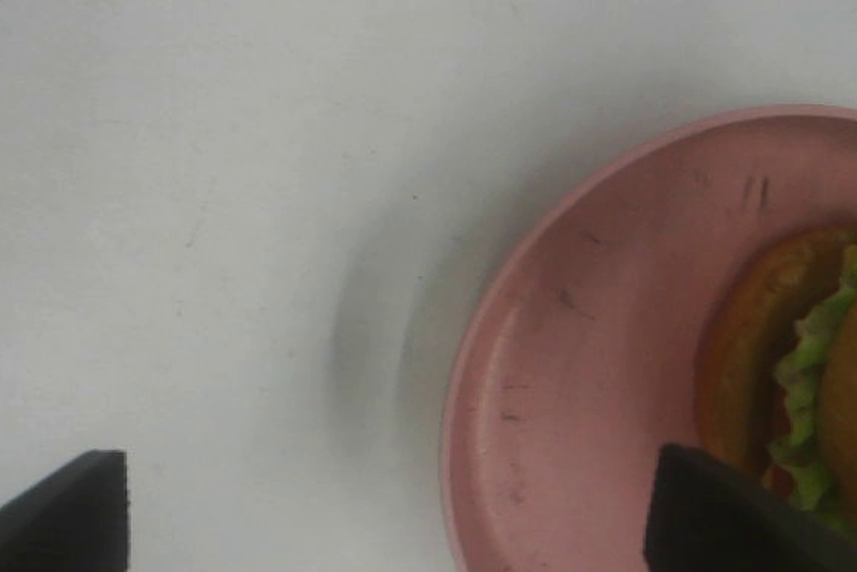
Q1. If you stood in front of the camera facing into its lens, which hand would be on the side of the burger seen at (800, 379): right or left?
A1. Left.

Q2. Which side border of the image, right or left, has less space between it and the burger seen at (800, 379)?
A2. Right.

